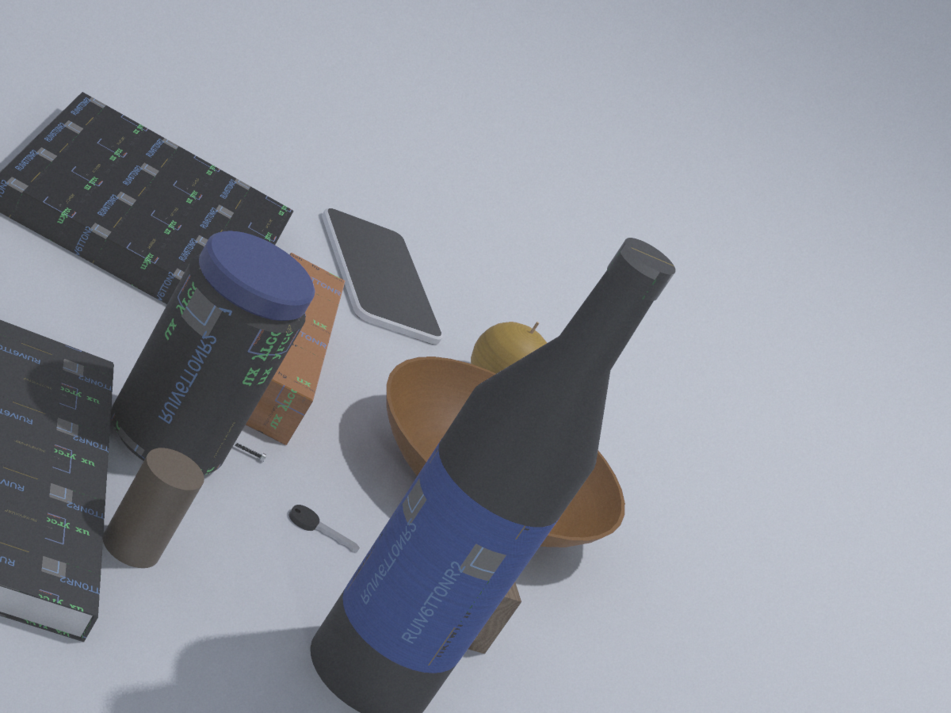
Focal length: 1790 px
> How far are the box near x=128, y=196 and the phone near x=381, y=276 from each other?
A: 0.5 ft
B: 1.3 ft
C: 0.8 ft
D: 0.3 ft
C
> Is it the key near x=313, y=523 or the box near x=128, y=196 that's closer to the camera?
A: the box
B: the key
B
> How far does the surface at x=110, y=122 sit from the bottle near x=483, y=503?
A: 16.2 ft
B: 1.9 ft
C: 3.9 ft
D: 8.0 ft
B
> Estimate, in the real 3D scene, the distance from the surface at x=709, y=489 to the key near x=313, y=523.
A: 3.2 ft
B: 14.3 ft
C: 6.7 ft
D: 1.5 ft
D
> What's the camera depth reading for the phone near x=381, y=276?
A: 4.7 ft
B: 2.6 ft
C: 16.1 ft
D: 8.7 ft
A
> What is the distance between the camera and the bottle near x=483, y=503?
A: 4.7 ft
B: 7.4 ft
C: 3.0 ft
C
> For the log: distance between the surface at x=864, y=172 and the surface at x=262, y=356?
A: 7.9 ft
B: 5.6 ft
B
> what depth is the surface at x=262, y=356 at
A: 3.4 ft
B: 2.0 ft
A
